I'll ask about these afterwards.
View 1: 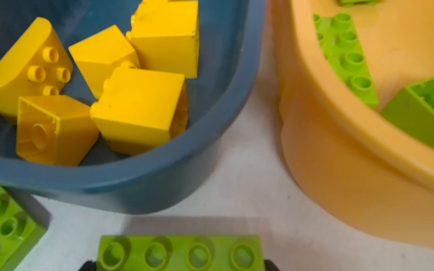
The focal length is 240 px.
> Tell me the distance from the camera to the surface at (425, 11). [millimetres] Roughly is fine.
193 mm
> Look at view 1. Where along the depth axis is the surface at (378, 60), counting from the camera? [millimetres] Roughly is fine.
167 mm
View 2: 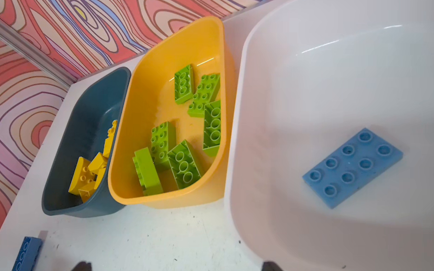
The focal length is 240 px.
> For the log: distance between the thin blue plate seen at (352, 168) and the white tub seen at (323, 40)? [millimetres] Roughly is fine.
142 mm
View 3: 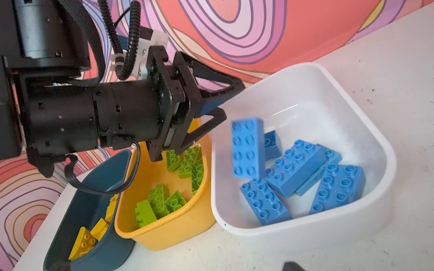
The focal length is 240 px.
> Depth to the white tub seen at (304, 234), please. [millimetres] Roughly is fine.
218 mm
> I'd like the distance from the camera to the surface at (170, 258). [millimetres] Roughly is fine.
320 mm
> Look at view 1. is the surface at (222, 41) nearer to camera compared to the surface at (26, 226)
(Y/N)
N
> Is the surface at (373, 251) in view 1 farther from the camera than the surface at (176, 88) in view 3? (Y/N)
N
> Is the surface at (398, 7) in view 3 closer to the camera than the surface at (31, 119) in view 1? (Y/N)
N
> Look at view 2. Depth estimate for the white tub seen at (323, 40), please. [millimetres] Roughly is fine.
289 mm
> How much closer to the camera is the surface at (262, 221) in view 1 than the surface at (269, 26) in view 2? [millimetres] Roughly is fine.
160 mm
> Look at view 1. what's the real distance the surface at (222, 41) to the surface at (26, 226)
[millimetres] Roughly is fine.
159 mm
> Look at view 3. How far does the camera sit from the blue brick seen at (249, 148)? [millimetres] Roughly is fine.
306 mm
